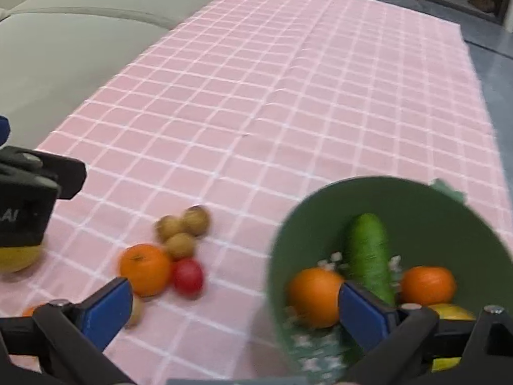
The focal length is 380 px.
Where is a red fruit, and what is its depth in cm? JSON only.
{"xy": [188, 276], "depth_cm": 29.4}
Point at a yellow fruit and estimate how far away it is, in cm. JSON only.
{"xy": [10, 258], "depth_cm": 28.2}
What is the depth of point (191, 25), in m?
0.705
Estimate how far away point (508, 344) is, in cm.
6.6
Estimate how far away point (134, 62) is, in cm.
58.9
